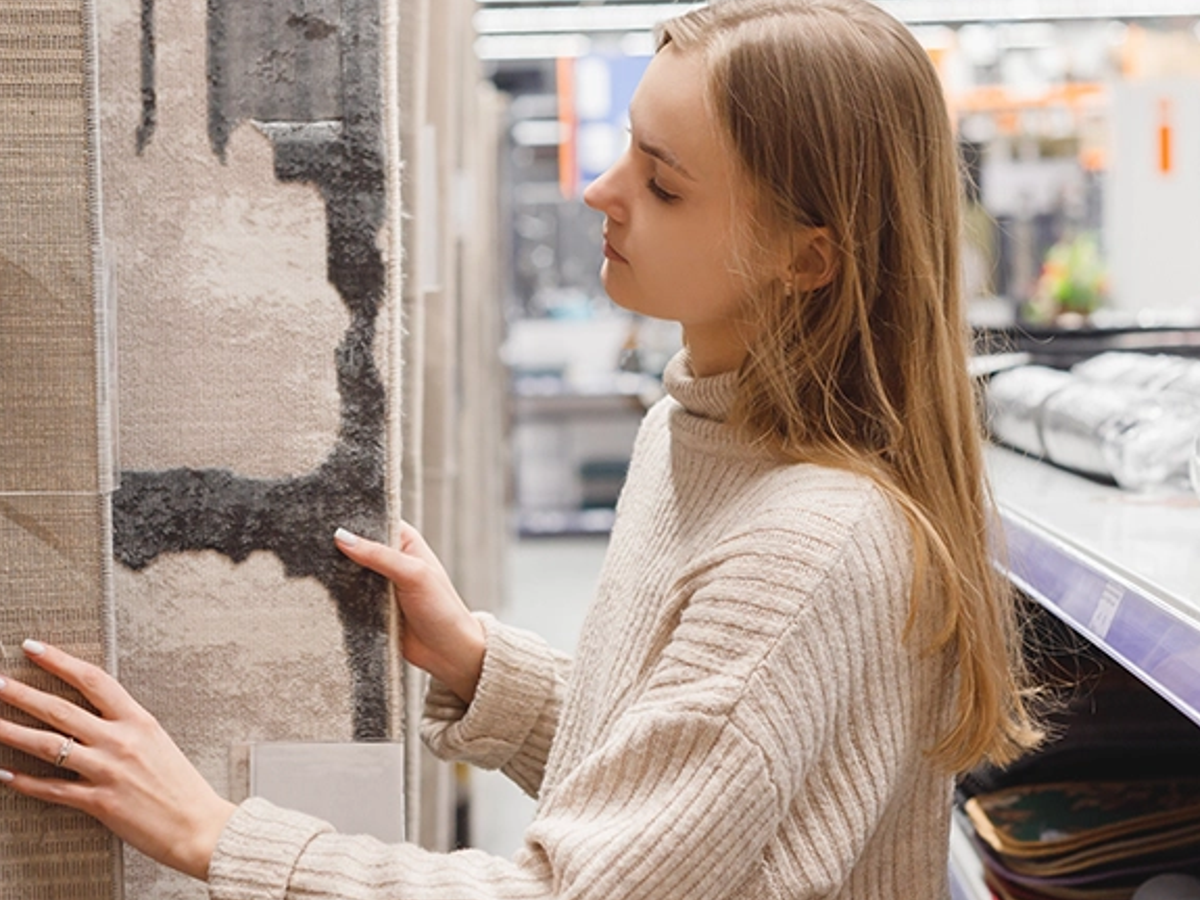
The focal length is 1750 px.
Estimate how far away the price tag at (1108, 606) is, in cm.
127.6
